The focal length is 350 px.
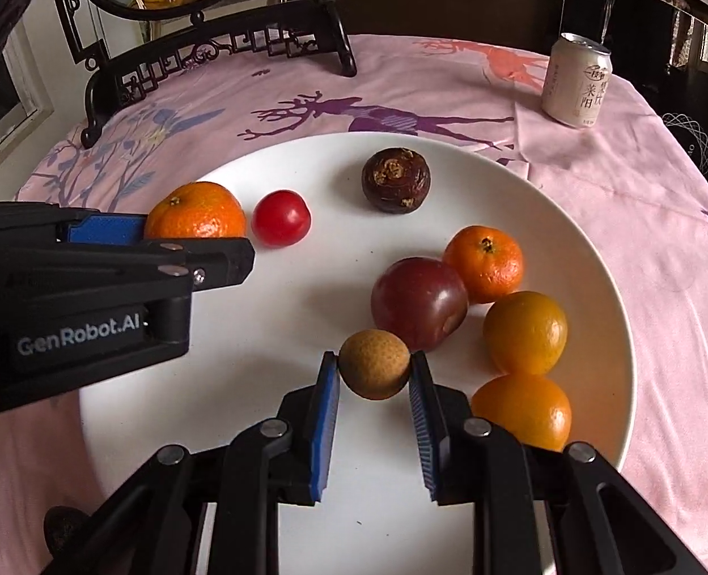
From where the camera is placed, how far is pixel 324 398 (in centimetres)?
9.1

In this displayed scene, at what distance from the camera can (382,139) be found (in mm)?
203

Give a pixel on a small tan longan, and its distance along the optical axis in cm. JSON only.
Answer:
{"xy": [374, 365], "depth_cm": 11.0}

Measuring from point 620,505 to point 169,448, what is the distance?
0.100 metres

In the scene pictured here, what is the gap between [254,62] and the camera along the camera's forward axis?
0.419m

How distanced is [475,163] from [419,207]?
4.3 cm

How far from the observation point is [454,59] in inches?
14.67

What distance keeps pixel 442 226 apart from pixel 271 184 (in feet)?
0.349

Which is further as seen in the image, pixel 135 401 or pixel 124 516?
pixel 135 401

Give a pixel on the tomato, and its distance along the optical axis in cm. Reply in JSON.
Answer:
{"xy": [281, 217], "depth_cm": 17.5}

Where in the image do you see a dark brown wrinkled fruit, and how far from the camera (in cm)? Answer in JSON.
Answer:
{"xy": [396, 179], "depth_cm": 18.7}

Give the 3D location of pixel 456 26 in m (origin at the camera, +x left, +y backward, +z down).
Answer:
(-0.284, -0.765, -0.752)

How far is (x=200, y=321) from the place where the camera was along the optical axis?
17.0 cm

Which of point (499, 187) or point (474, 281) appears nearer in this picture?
point (474, 281)

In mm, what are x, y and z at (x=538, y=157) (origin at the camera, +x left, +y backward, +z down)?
(-143, -231, -101)

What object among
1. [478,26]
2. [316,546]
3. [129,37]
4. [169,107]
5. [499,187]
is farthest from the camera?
[129,37]

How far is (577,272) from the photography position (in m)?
0.143

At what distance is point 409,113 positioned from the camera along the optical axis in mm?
280

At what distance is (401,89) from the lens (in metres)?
0.316

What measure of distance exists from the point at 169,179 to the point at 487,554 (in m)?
0.304

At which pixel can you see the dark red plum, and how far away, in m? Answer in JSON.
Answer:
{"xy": [419, 302], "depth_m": 0.130}
